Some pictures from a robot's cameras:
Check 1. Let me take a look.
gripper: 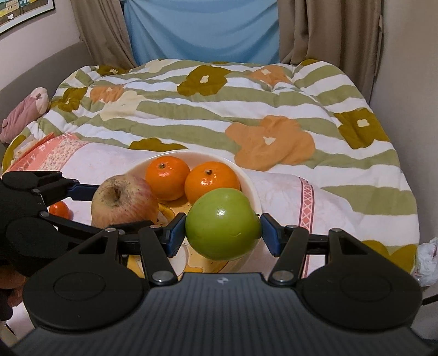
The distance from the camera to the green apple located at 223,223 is 113mm.
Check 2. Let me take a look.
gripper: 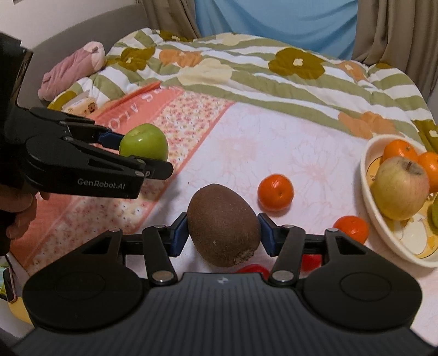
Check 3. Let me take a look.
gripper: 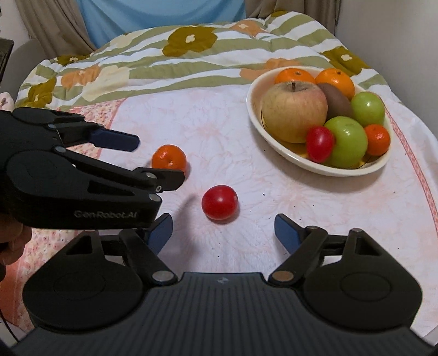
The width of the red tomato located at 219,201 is 33mm.
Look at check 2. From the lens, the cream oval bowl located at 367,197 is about 168mm away.
